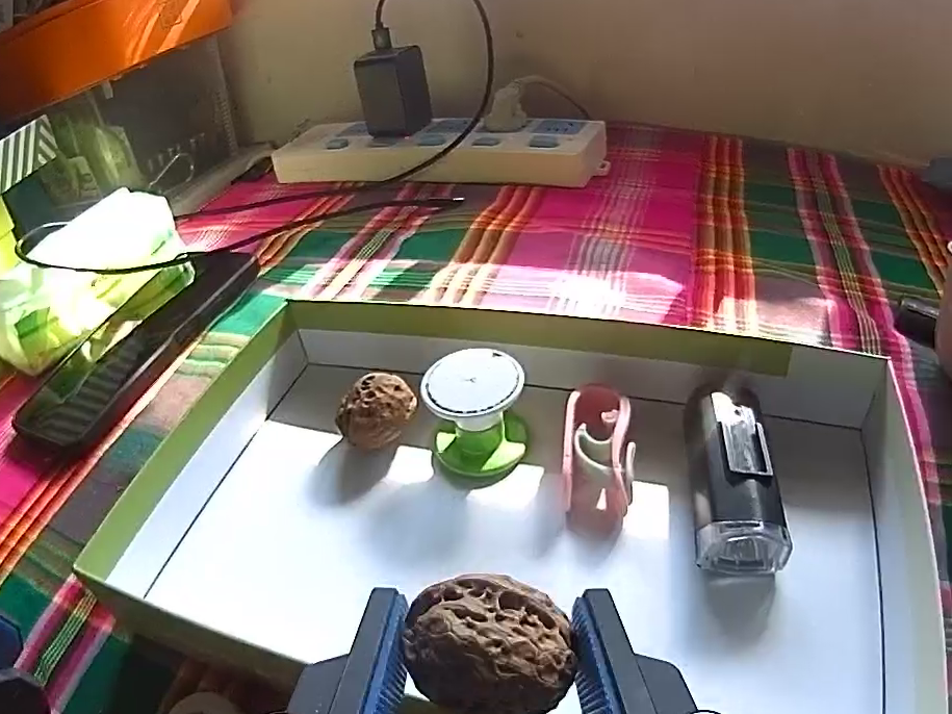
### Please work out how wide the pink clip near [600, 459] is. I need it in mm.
23 millimeters

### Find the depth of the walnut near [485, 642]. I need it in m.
0.099 meters

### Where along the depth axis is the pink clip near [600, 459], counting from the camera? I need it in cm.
20.6 centimeters

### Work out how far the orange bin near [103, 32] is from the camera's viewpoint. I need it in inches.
13.7 inches

